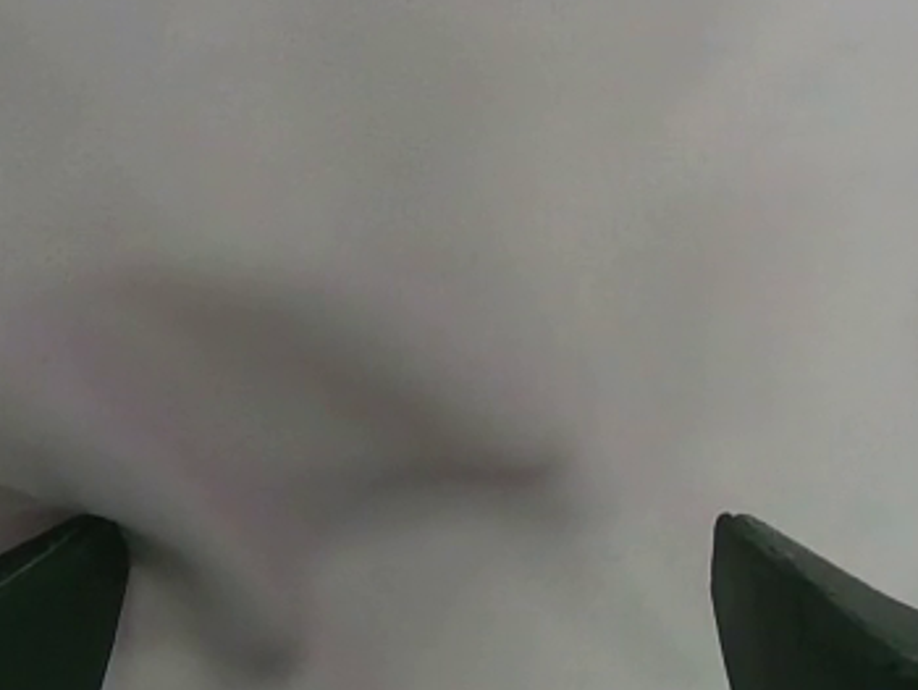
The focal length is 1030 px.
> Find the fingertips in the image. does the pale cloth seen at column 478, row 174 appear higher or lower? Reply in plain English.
In the image, the pale cloth seen at column 478, row 174 appears higher than the fingertips.
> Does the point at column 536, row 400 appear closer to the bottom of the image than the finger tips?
Nope.
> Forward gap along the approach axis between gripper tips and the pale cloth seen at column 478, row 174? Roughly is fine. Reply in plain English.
5 centimetres or so.
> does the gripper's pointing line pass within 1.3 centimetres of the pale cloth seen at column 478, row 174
Nope
